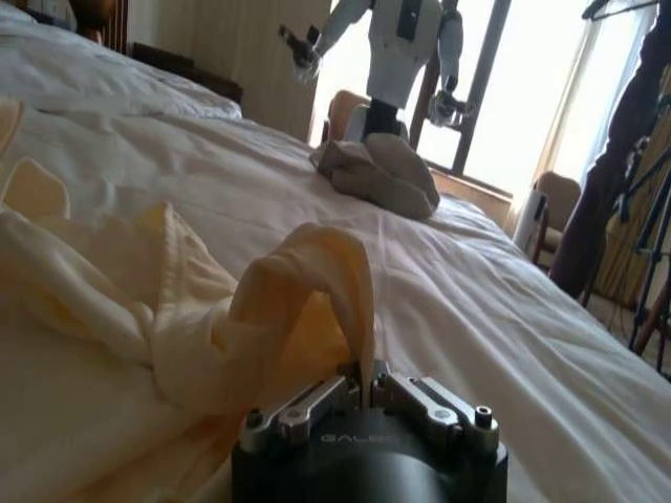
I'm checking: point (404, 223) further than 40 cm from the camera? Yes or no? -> Yes.
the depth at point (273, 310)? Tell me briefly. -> Somewhere near 19.6 cm.
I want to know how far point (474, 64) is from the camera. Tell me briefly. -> Maybe 399.7 cm.
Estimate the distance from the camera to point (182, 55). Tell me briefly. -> Maybe 290.1 cm.
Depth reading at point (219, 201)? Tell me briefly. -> 49.8 cm or so.
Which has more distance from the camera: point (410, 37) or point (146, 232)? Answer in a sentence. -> I'd go with point (410, 37).
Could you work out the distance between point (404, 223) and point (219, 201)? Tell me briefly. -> approx 35.4 cm
